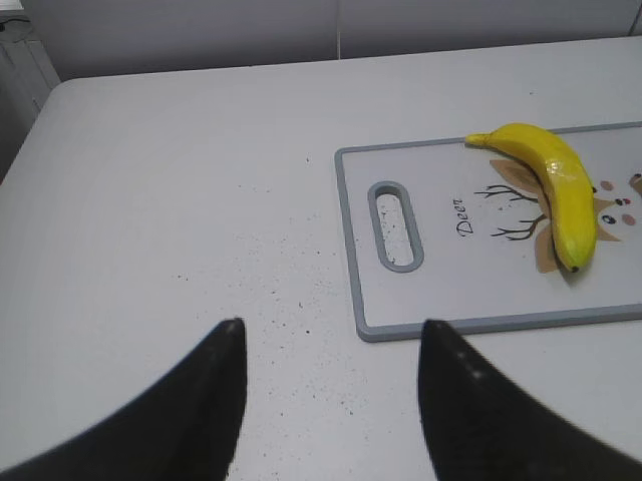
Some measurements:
### The board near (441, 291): how far in front of the fingers, along the direction the hand points (cm)? Roughly is fine.
27

### From the wrist camera, does the board show up left or right of the gripper?
right

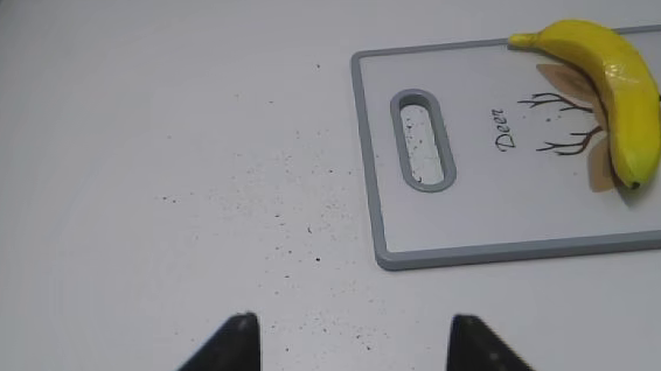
### The board near (457, 229): how far in front of the fingers, along the direction the hand points (cm)? Roughly is fine.
27

### From the wrist camera, does the board near (457, 229) show up left or right of the gripper?
right

